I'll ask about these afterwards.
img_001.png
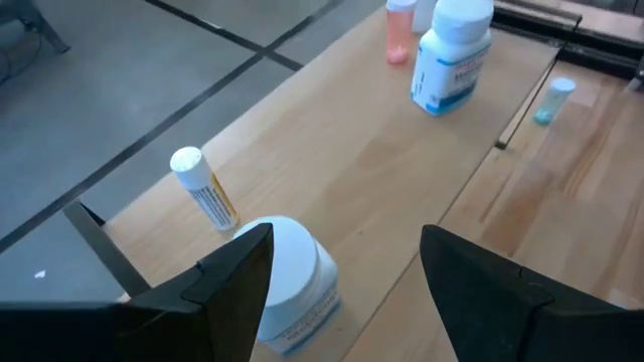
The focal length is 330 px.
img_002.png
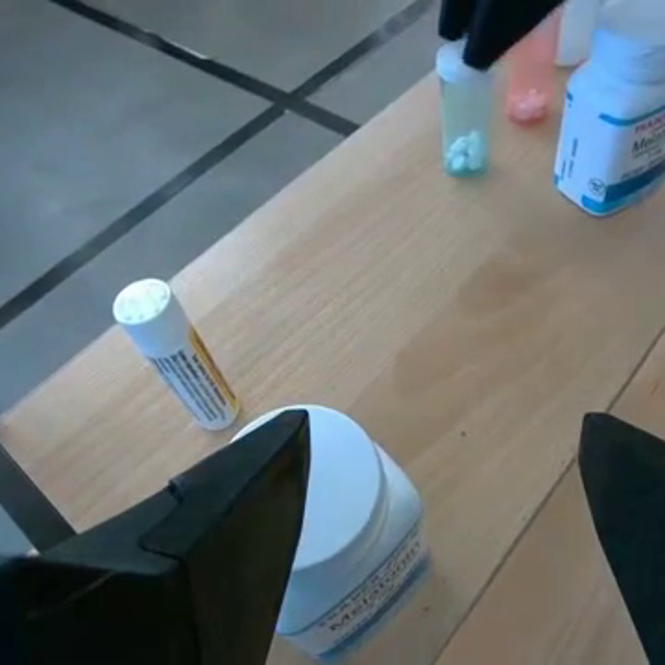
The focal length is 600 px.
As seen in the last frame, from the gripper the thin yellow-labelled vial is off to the left.
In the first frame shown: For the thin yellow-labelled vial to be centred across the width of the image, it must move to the right.
